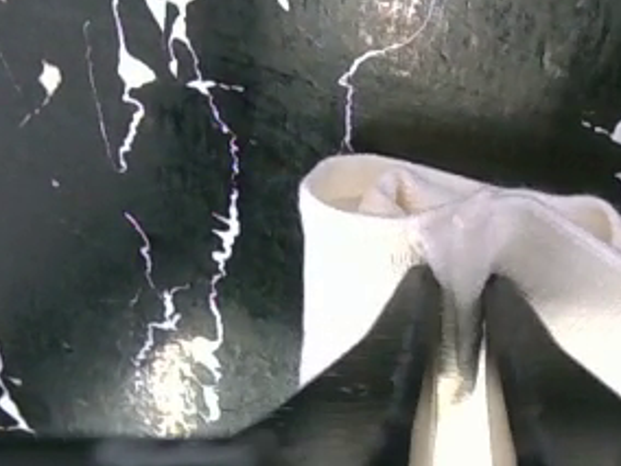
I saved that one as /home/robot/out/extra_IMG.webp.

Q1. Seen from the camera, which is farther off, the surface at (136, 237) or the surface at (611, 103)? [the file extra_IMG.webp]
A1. The surface at (136, 237).

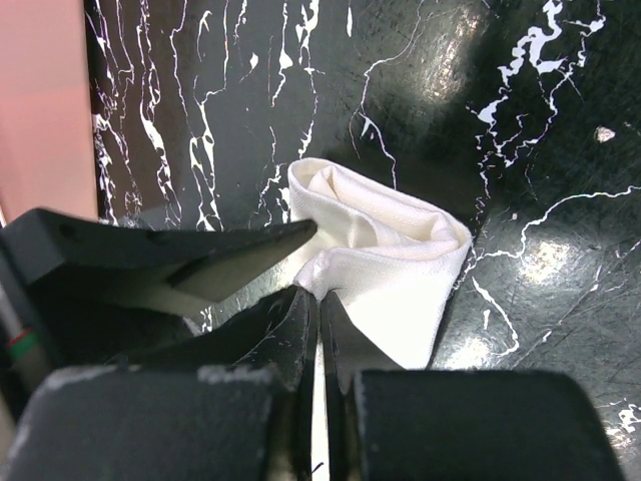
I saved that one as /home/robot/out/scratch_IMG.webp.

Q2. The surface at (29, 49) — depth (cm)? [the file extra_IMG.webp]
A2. Approximately 18.5 centimeters.

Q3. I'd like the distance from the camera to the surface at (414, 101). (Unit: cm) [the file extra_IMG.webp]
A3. Approximately 15.4 centimeters.

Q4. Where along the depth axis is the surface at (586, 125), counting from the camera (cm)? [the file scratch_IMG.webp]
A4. Approximately 12.5 centimeters.

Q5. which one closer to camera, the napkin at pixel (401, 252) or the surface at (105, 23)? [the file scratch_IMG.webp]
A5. The napkin at pixel (401, 252).

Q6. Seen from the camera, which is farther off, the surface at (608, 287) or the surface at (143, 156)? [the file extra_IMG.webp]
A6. The surface at (143, 156).

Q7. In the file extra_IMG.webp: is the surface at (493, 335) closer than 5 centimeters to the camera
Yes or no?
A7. No.

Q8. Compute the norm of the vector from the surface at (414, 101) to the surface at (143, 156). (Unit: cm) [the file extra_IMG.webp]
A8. Approximately 6.3 centimeters.

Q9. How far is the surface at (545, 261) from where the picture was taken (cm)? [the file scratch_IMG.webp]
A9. Approximately 15.1 centimeters.

